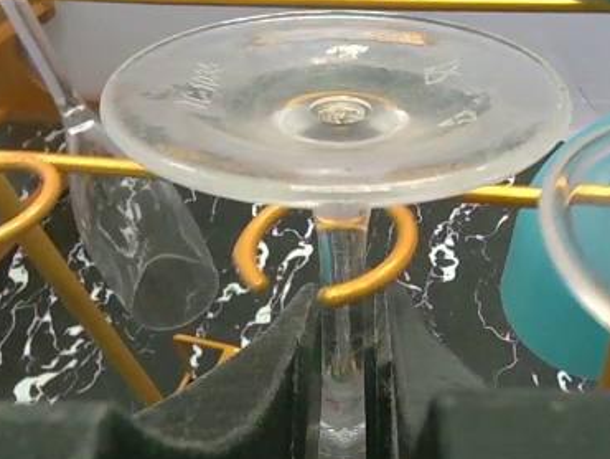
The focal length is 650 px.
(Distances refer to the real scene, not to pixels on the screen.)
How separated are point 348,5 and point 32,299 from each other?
1.623 feet

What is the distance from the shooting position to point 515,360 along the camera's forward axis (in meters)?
0.471

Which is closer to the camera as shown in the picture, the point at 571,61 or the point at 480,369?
the point at 480,369

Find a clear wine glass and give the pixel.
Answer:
(335, 101)

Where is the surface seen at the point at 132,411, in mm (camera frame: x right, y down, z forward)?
(-126, 135, 500)

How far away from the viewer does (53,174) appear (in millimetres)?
156

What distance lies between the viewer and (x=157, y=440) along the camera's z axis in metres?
0.042

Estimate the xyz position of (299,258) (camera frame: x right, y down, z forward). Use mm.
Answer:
(-4, 26, 585)

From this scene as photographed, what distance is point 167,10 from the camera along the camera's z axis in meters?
0.693

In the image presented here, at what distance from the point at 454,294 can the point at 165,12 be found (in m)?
0.423

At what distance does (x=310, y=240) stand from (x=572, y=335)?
0.368m

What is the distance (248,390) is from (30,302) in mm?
566

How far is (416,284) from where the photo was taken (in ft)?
1.771

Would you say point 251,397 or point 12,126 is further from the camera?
point 12,126

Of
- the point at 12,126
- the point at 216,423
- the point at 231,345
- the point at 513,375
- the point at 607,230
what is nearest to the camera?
the point at 216,423

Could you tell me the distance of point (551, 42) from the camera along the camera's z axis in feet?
1.972

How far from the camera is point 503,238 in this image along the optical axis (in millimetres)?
560

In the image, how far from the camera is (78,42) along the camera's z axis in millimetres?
749
